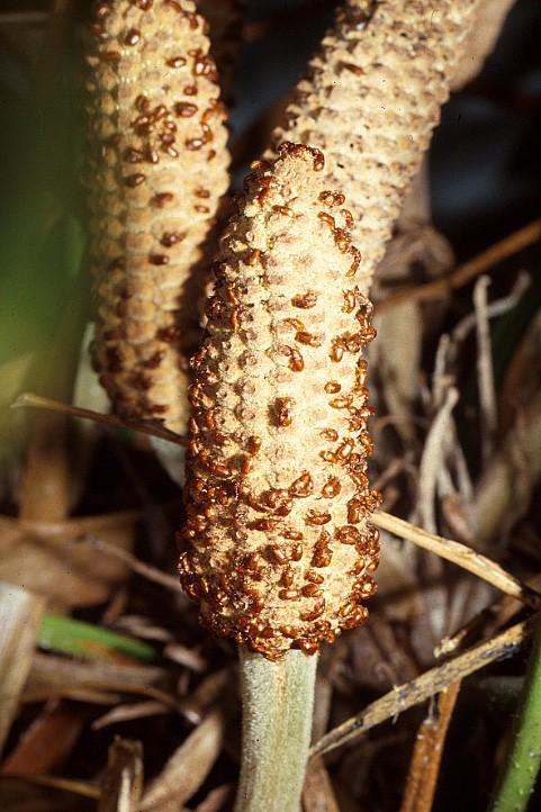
Edge to edge, how wide is the dry grass blade @ (485, 367)? Measure in metres.
Answer:
about 0.003 m
Can I get the width of the dead leaf @ (187, 766)? Measure in metres.
Answer:
about 0.007 m
how wide the dry twig @ (426, 685) is? Measure in metres.
Answer:
about 0.003 m
Longest visible extent of the cream-colored cone @ (283, 423)? Measure in metres.
Answer:
about 0.071 m
